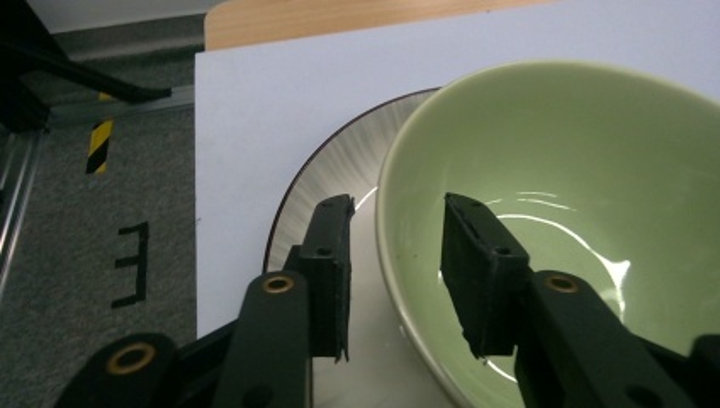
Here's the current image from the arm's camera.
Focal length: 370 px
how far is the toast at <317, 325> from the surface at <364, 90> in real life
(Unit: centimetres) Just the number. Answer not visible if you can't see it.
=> not visible
Need depth of the surface at <84, 36> from the camera. (Unit: centimetres) Just the number.
=> 115.8
Let me know the depth of the plate at <328, 170>. (Unit: centimetres) Just the number. Answer not visible if you can't see it.
=> 15.5
is the camera less than 13 cm away from the surface at <284, 68>
Reply YES or NO.
=> NO
Give the pixel coordinates of a bowl. Answer not visible if you can't see it.
=> <542, 145>
